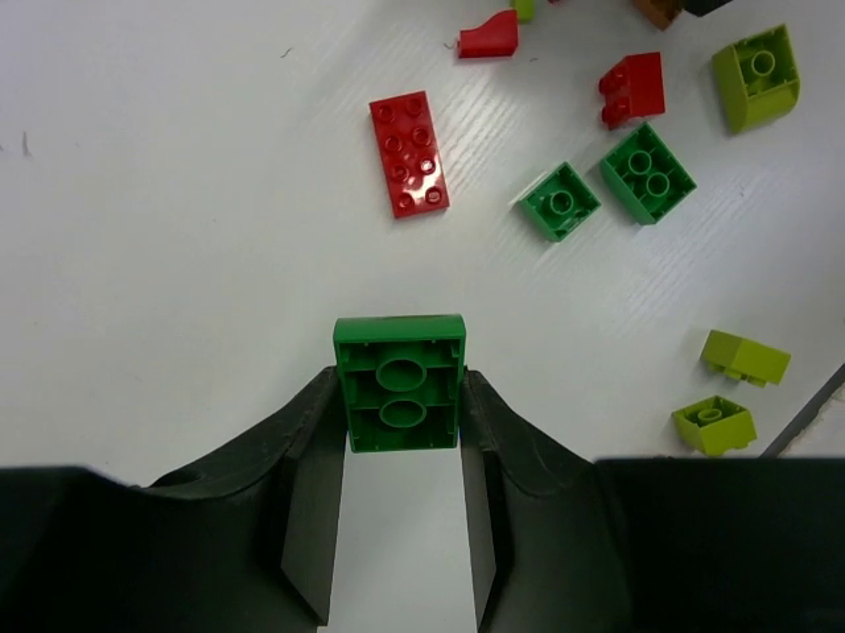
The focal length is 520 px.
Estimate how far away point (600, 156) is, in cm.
30.4
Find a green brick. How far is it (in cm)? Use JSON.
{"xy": [399, 354], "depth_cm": 13.1}
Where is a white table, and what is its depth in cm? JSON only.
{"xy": [159, 238], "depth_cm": 29.8}
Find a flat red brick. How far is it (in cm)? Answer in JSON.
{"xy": [408, 152], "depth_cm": 28.2}
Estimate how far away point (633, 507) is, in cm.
3.5
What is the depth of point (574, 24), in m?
0.294
